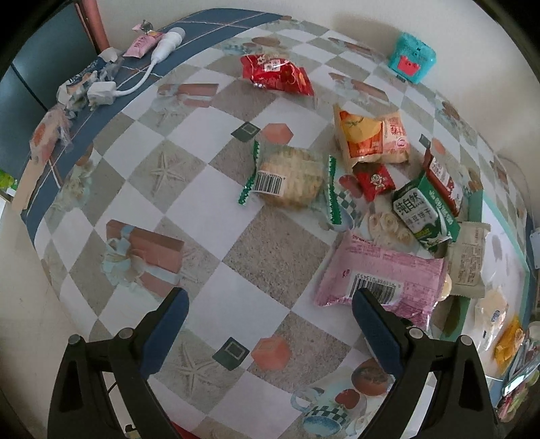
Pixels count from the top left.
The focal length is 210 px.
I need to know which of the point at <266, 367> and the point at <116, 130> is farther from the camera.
The point at <116, 130>.
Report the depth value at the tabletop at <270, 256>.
~6.4 inches.
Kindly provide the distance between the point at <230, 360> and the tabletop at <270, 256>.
~3.6 inches.
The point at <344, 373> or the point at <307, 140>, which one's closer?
The point at <344, 373>.
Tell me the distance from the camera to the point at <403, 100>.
~9.0 inches.
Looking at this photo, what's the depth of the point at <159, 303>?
~5.8 inches.
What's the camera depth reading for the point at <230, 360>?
~5.5 inches.
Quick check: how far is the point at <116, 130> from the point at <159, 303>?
~8.6 inches.
